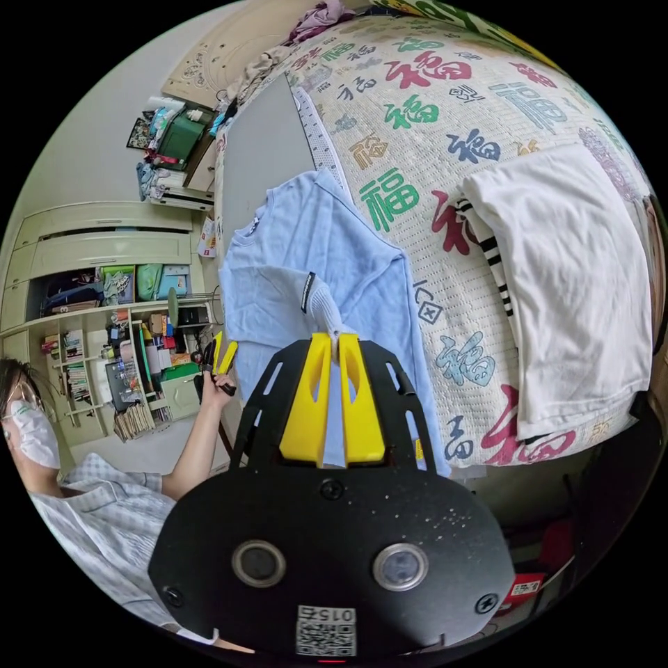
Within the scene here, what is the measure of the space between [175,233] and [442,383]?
3.547 meters

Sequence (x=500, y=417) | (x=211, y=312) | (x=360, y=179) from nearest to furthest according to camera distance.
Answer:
(x=500, y=417) → (x=360, y=179) → (x=211, y=312)

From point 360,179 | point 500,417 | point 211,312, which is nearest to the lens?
point 500,417

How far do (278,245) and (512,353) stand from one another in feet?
2.132

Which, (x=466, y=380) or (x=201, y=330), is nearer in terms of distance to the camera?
(x=466, y=380)

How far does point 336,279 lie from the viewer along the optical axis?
1.442ft

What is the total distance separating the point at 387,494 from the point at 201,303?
306.5 centimetres

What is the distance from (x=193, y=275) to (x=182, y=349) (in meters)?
1.134

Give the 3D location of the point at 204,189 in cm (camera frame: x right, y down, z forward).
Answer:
(-140.1, -160.8, 143.1)

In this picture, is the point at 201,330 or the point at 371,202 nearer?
the point at 371,202

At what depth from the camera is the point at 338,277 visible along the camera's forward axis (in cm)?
43.7

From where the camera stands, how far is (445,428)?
365 millimetres

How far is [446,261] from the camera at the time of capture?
1.050 feet

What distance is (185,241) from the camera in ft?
7.298

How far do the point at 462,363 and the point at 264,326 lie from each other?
54.2 cm

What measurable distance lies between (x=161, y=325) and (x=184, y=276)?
0.837 m

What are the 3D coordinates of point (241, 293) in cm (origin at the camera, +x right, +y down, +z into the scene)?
(-35.8, -18.0, 68.4)

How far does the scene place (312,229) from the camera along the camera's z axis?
0.463 metres

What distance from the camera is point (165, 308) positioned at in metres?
2.032

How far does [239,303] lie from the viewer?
69.4cm

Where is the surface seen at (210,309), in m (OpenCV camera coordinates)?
(-1.746, -0.448, 2.393)

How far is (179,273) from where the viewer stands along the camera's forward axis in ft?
7.449

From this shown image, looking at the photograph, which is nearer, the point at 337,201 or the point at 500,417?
the point at 500,417
